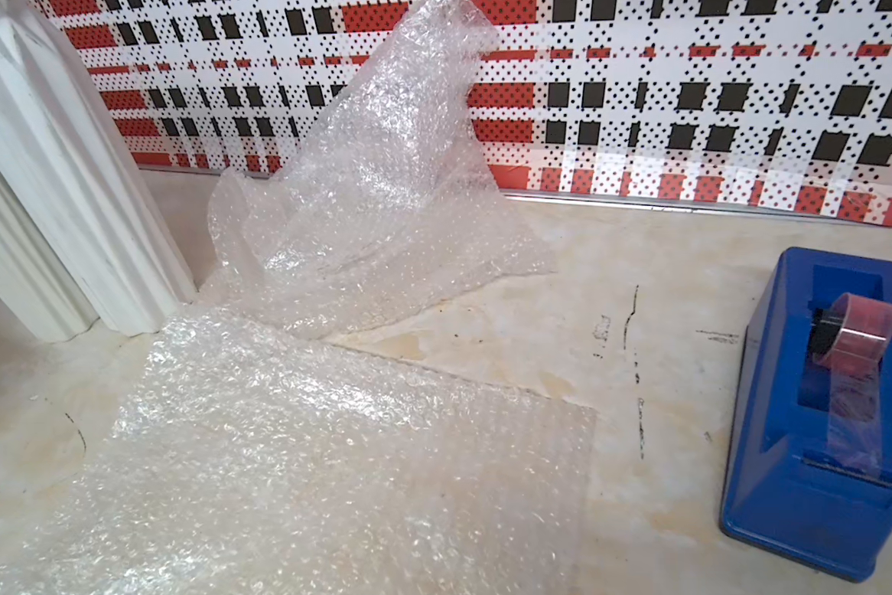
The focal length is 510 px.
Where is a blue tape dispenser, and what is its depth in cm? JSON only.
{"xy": [818, 482], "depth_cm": 22.0}
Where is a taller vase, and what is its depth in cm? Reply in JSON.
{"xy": [12, 67], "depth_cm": 30.2}
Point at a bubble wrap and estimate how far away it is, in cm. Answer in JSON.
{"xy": [338, 495], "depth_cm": 31.4}
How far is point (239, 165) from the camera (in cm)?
65.5
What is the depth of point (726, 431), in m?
0.306
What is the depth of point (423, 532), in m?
0.291
